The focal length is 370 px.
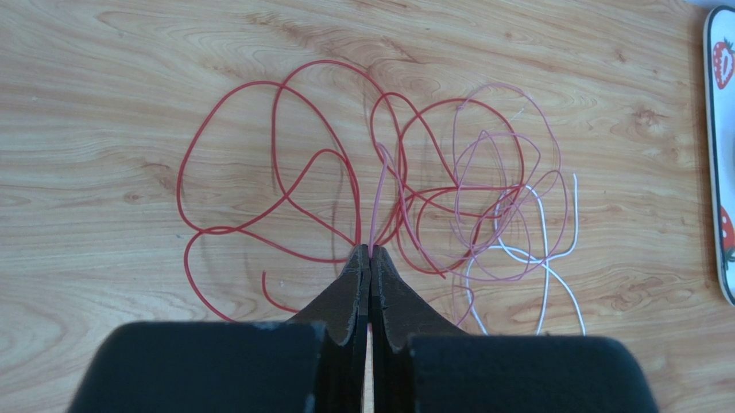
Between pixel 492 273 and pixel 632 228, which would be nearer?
pixel 492 273

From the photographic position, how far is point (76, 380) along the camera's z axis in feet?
0.662

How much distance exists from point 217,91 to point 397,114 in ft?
0.416

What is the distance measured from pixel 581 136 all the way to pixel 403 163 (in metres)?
0.197

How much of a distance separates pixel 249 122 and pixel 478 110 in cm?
18.5

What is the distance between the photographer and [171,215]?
8.80 inches

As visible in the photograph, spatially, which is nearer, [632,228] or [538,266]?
[538,266]

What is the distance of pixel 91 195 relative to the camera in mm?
209

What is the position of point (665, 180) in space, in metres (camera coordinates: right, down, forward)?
(0.321, -0.032, 0.404)

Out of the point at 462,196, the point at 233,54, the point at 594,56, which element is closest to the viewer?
the point at 233,54

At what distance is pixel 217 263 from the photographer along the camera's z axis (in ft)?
0.760

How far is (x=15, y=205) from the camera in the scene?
0.196m

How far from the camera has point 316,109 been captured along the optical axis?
261 millimetres

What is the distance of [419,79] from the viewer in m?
0.293

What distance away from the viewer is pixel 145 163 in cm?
22.0

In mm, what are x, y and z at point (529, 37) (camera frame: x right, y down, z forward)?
(144, -159, 340)

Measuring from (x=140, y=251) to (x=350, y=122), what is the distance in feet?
0.517
